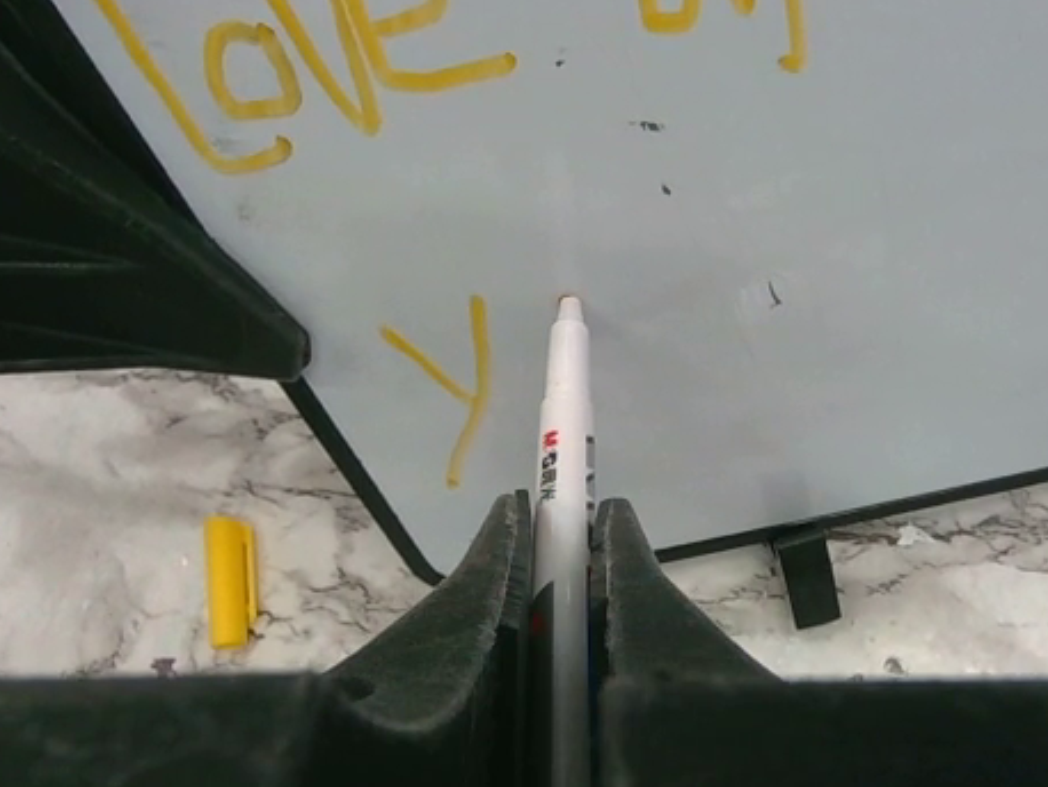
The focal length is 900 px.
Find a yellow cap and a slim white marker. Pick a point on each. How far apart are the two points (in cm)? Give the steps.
Yellow cap: pixel (227, 536), depth ≈ 28.6 cm
Slim white marker: pixel (564, 477), depth ≈ 14.8 cm
Gap across the image ≈ 12.0 cm
Depth gap = 28.6 - 14.8 = 13.8 cm
Distance = √(gap across the image² + depth gap²) = √(12.0² + 13.8²) = 18.3 cm
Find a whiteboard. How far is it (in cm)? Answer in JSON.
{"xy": [918, 163], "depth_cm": 17.0}
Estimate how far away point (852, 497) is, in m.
0.24
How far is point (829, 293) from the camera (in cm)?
19.1
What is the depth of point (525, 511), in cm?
14.2
